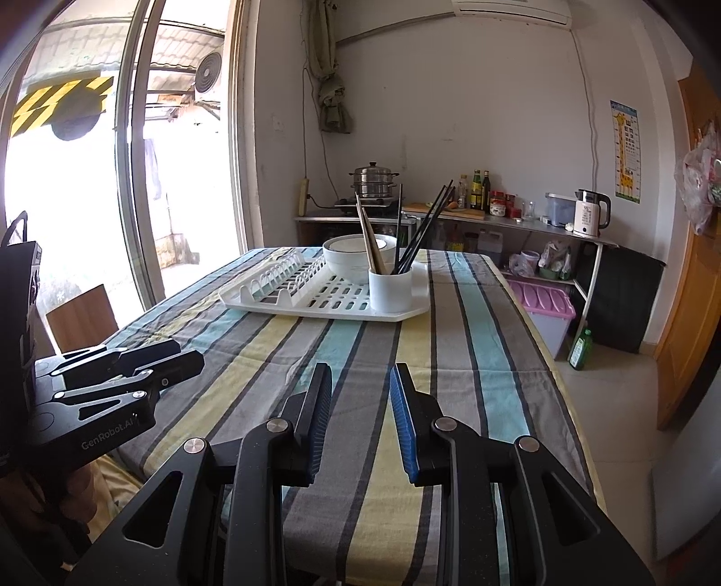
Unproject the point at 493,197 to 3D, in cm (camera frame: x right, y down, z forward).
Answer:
(82.0, -63.7, 146.3)

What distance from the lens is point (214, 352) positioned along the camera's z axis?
0.350 metres

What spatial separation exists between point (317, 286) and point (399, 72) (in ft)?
5.831

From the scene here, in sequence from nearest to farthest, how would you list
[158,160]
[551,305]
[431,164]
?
[551,305]
[431,164]
[158,160]

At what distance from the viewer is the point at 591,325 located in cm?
123.7

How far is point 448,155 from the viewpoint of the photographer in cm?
152.6

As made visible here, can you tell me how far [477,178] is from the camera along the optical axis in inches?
57.71

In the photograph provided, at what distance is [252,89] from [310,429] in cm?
160.6

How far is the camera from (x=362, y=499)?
0.567 feet

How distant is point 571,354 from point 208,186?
346.4cm

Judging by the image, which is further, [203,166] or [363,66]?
[203,166]

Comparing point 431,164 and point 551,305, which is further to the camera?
point 431,164

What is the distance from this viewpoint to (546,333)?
122.0 cm

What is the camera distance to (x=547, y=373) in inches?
11.06

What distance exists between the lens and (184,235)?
114.21 inches

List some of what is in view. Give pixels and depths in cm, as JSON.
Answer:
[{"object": "white cup", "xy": [390, 289], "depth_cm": 40.6}, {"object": "white bowl", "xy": [349, 258], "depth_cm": 49.4}, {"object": "white drying rack", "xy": [316, 306], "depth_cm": 45.9}, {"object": "purple bin", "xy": [545, 306], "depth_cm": 121.3}, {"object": "kettle", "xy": [588, 219], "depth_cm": 94.9}, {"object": "counter", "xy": [488, 220], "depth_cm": 121.0}]

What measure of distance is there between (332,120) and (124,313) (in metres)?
1.704

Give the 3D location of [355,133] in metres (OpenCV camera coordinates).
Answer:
(-0.019, -1.179, 1.686)
